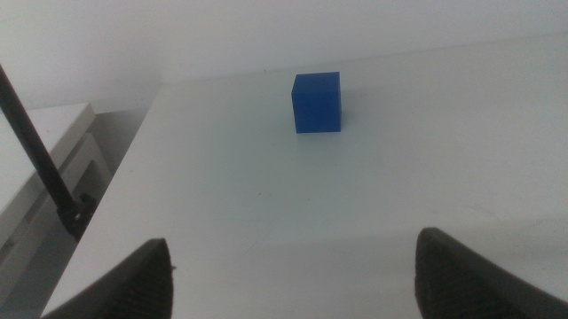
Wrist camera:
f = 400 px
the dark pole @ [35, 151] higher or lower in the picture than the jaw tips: Higher.
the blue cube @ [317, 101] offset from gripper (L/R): 0.031 m to the right.
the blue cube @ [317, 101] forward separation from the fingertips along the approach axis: 0.302 m.
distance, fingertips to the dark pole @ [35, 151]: 0.388 m.
